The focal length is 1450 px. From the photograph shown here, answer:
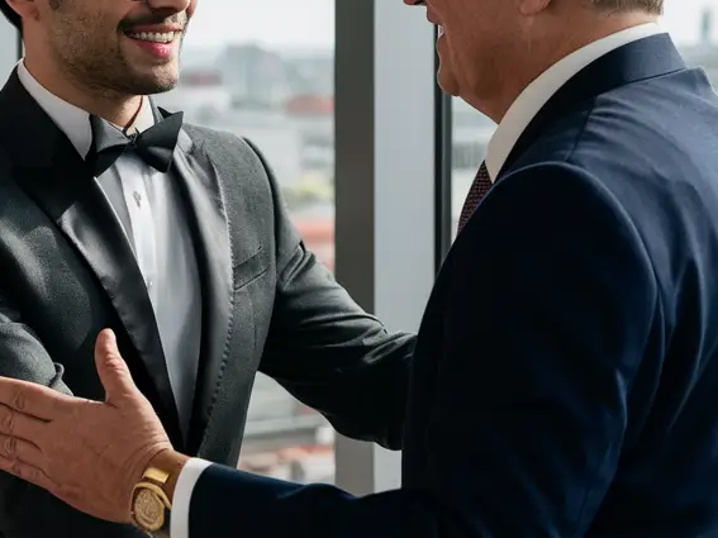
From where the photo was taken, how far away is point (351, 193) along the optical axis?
242cm

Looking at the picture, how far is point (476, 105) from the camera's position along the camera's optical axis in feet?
4.85

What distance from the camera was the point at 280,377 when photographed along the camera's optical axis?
82.1 inches

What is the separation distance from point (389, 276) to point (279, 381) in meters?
0.41

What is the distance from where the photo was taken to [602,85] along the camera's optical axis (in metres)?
1.35

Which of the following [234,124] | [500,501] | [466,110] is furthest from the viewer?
[234,124]

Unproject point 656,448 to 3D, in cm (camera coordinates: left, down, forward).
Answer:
(-25, 15, 128)

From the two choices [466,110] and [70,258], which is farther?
[466,110]

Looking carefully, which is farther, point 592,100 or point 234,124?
point 234,124

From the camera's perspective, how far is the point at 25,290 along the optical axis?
1.74 metres

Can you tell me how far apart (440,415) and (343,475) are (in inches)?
51.9

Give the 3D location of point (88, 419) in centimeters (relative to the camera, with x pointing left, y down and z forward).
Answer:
(28, 16, 151)

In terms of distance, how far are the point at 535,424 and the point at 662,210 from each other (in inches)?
8.4

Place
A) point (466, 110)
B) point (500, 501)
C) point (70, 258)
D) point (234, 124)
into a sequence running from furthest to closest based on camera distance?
1. point (234, 124)
2. point (466, 110)
3. point (70, 258)
4. point (500, 501)

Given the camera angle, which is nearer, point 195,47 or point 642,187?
point 642,187

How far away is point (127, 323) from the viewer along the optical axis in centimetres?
178

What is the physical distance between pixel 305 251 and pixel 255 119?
88 centimetres

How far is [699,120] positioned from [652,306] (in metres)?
0.24

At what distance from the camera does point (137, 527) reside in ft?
5.07

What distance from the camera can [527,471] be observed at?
1189 mm

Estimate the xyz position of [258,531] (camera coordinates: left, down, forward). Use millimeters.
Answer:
(91, 238, 1321)

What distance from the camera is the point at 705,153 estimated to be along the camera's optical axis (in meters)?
1.32

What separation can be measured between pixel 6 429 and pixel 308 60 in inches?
52.6
